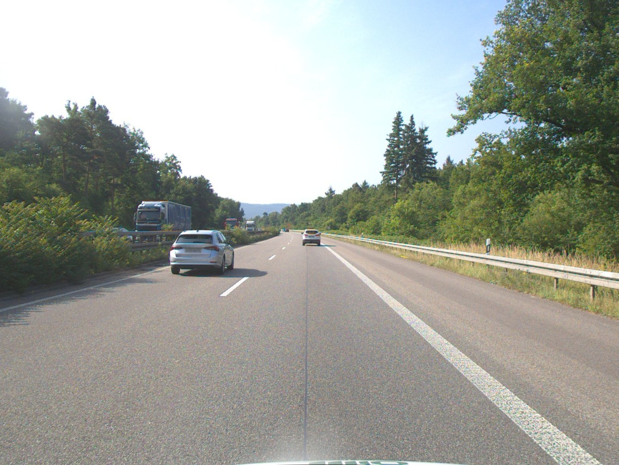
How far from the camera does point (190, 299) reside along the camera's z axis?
1405 cm

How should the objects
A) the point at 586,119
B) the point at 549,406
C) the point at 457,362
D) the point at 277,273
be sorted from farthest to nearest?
the point at 586,119
the point at 277,273
the point at 457,362
the point at 549,406

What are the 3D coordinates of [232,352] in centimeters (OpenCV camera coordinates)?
(-98, 146, 799)

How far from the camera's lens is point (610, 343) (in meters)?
8.88

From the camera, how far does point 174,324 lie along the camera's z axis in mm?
10246

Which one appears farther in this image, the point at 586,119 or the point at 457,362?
the point at 586,119

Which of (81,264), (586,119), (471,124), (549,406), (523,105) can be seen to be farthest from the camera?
(471,124)

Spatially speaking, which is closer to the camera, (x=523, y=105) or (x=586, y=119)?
(x=586, y=119)

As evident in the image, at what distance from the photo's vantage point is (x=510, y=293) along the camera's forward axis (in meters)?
16.2

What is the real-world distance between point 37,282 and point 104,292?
5.16ft

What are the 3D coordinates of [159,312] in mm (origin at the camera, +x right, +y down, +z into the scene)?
(-2806, 1421, 11824)

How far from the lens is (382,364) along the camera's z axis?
7428mm

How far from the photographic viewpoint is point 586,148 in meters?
29.4

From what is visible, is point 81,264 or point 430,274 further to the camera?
point 430,274

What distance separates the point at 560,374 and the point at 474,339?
2.24m

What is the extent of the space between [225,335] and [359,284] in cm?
958

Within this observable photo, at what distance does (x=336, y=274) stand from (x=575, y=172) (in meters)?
16.3

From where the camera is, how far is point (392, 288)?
17218 millimetres

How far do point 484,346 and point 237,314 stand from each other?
4.78 meters

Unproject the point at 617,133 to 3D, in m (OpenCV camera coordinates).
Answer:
(13.88, -4.25, 27.81)

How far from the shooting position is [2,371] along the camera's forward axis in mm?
6829

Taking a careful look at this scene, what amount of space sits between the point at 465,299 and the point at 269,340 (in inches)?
282

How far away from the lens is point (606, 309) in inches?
475
